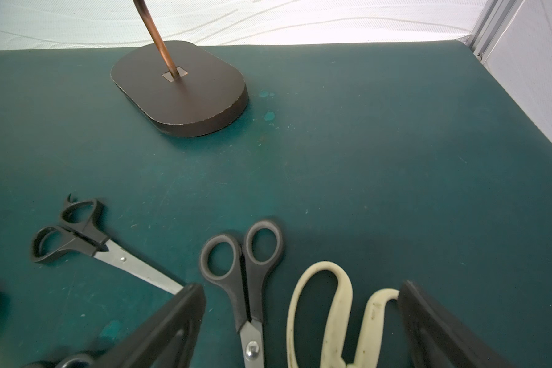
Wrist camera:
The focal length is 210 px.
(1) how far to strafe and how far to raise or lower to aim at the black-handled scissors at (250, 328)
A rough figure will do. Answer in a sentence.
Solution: Jog 1 inch left and 2 inches down.
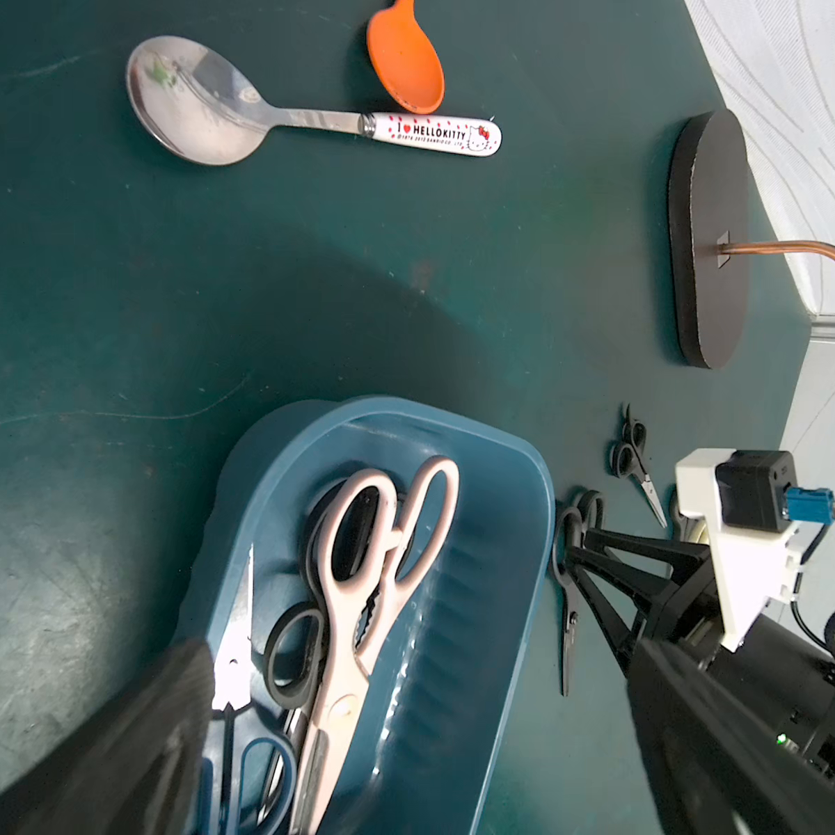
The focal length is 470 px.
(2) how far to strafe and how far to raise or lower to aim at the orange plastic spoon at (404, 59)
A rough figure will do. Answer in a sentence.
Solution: Jog 0 inches left and 5 inches up.
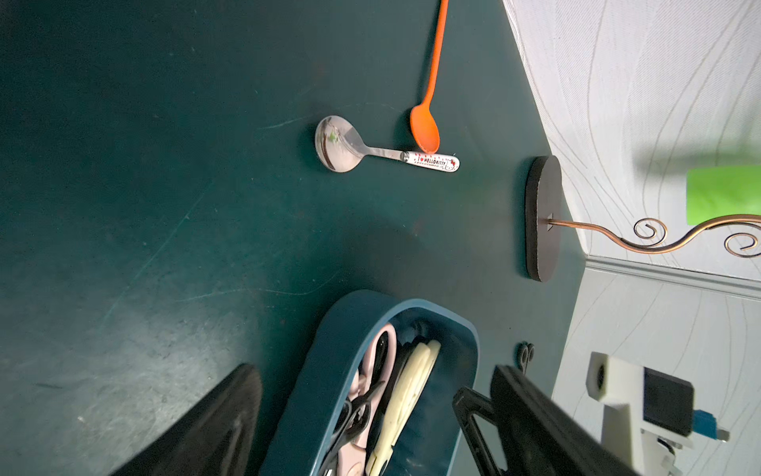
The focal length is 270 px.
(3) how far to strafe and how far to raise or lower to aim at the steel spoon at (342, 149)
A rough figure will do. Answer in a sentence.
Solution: Jog 1 inch left and 2 inches up.
